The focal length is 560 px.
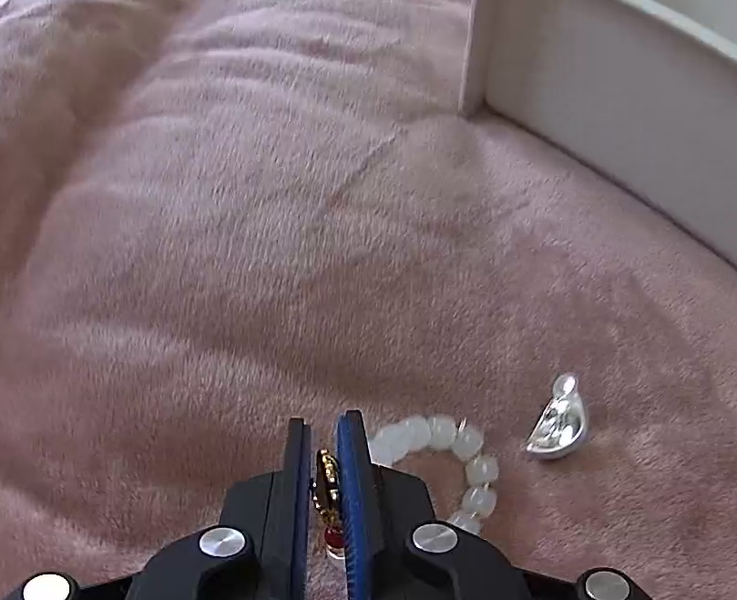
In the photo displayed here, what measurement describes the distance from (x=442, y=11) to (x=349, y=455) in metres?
0.328

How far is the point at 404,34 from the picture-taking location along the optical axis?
309 millimetres

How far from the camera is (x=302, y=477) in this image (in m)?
0.102

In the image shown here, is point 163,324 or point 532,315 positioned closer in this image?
point 163,324

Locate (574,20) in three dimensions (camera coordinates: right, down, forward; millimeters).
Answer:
(94, -122, 214)

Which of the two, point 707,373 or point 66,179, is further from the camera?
point 66,179

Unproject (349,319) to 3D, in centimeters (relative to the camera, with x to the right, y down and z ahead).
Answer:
(-0.6, 0.7, 18.9)

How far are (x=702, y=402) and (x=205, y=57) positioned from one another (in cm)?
28.9

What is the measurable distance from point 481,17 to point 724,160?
13.2 centimetres

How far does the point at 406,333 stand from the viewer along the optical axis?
192 millimetres

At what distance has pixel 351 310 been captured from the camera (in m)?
0.191

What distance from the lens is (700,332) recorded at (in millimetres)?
206

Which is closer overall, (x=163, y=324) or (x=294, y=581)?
(x=294, y=581)

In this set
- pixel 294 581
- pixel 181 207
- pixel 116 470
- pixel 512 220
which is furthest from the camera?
pixel 512 220

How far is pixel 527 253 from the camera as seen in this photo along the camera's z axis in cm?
22.4

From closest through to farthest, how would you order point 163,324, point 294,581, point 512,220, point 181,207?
1. point 294,581
2. point 163,324
3. point 181,207
4. point 512,220

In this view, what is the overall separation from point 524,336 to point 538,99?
13.5cm

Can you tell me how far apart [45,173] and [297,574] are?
22.3cm

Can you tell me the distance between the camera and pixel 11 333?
0.177 meters

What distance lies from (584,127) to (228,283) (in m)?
0.188

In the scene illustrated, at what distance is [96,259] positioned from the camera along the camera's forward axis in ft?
0.630

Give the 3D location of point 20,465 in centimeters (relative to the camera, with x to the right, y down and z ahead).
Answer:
(-11.1, 5.5, 15.0)

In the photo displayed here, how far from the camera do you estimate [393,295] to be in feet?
0.647
